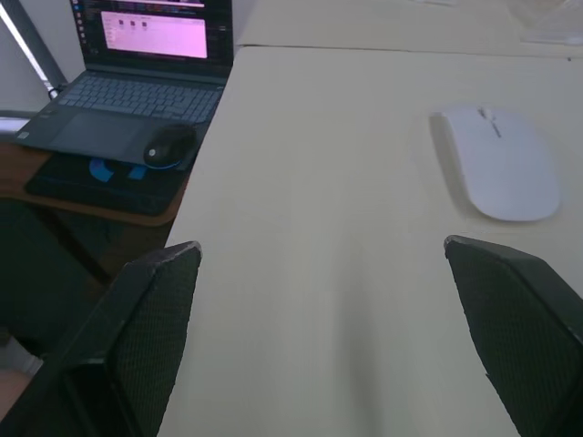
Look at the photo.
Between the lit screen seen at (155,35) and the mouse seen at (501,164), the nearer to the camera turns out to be the mouse.
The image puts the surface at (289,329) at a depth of 175mm.
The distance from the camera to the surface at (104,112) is 616mm.
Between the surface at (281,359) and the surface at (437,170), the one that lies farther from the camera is the surface at (437,170).
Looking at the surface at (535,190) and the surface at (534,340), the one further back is the surface at (535,190).
